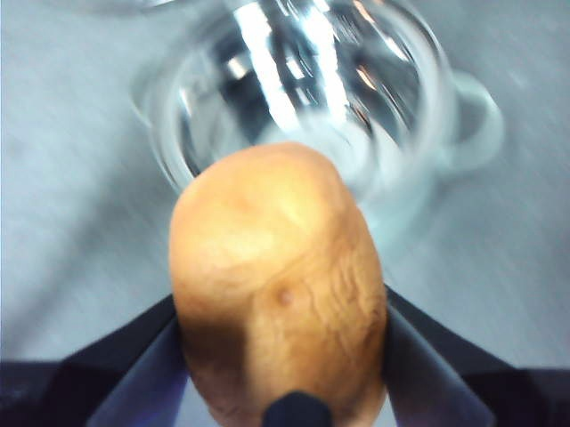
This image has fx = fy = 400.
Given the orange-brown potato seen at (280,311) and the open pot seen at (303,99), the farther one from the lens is the open pot.
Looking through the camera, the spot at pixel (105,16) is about 0.608m away.
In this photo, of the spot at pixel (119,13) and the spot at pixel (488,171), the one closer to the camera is the spot at pixel (488,171).
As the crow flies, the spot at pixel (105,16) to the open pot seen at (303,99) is 0.397m.
